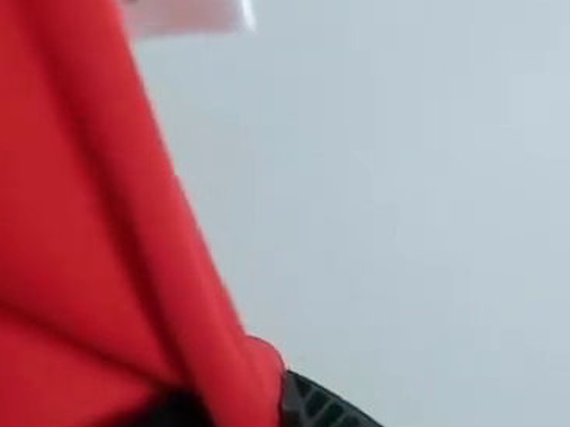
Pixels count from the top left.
What is the depth value of point [321, 171], in centimetres? Answer in JSON.

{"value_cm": 35.1}

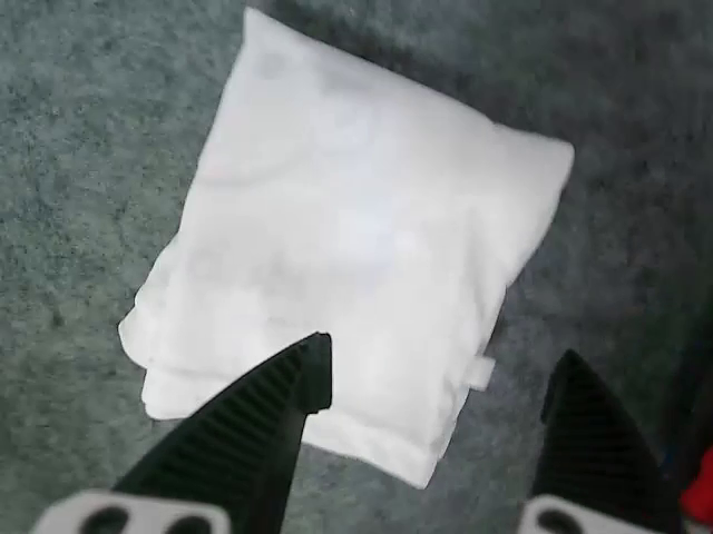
What is the depth value of the white shirt @ [357, 244], in centimetres? Answer in JSON.

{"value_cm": 23.2}

